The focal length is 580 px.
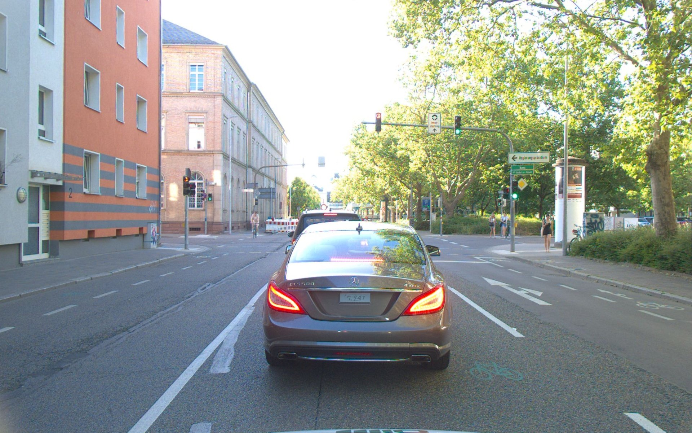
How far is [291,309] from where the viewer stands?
198 inches

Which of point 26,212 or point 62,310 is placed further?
point 26,212

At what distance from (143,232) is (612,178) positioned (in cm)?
3927

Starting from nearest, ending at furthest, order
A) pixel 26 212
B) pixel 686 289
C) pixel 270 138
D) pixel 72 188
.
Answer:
pixel 686 289 → pixel 26 212 → pixel 72 188 → pixel 270 138

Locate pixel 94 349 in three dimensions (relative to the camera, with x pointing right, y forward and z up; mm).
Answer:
(-3070, 6947, -1546)

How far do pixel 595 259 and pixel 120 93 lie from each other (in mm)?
18591

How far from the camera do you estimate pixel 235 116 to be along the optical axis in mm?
49931

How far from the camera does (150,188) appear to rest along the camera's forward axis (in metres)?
25.9

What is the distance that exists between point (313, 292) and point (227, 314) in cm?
450

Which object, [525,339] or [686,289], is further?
[686,289]

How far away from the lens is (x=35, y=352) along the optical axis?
267 inches

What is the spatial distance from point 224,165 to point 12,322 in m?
37.2

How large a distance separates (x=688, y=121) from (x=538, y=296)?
10.4 m

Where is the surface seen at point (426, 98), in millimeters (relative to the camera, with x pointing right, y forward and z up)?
(6551, 50707, 9524)

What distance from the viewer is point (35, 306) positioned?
10.3 meters

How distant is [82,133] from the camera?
62.5ft

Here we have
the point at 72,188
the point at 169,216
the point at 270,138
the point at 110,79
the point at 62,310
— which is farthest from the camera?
the point at 270,138

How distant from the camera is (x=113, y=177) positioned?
21.7m

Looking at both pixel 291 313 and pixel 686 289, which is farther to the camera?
pixel 686 289

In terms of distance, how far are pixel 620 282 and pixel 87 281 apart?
42.8ft

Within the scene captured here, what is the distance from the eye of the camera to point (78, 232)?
61.5 feet

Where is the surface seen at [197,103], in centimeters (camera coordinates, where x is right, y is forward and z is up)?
(-1171, 4416, 789)

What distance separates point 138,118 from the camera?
83.4 feet
